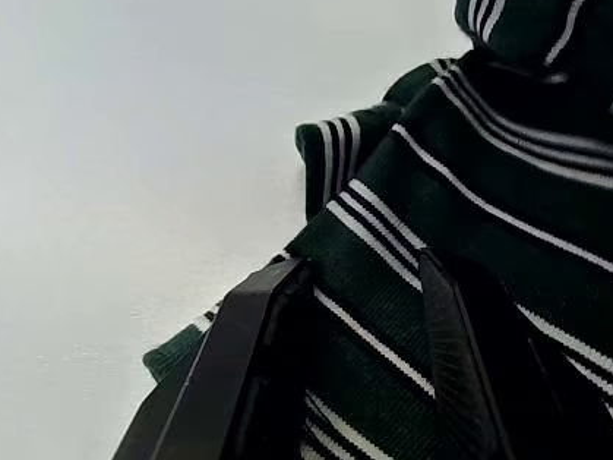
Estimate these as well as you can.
How far is the surface at <539, 293> from me, looking through this camera?
9.8 cm
How far from the camera would you say the surface at <160, 229> is?
12.1 cm
Tell me the distance from the viewpoint to the surface at <426, 402>.
8.5 cm
what depth is the surface at <6, 299> at
11.0 cm
is the surface at <68, 381> closer than 7 cm to the camera
Yes or no?
no
What's the z-distance of the surface at <300, 280> from the camera?
9.1 cm
How long would a straight line from the surface at <68, 381> to the surface at <303, 427> be?
5.5 cm
